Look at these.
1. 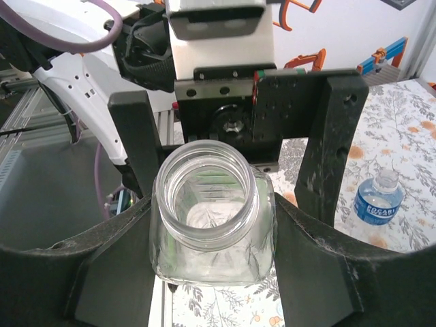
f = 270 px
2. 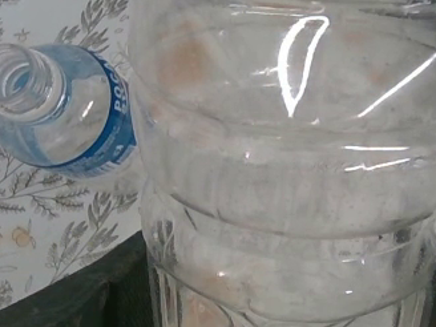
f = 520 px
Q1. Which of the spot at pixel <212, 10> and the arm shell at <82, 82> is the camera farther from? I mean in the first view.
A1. The arm shell at <82, 82>

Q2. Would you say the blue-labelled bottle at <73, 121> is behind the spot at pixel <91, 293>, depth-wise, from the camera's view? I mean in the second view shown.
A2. Yes

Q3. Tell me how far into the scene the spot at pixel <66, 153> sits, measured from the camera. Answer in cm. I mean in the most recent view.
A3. 25.4 centimetres

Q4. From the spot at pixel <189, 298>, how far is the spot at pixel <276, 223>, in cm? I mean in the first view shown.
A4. 40.5 centimetres

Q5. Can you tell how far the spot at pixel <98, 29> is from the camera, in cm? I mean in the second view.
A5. 39.3 centimetres

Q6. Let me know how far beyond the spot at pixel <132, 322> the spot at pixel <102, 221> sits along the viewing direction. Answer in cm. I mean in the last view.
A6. 25.3 centimetres

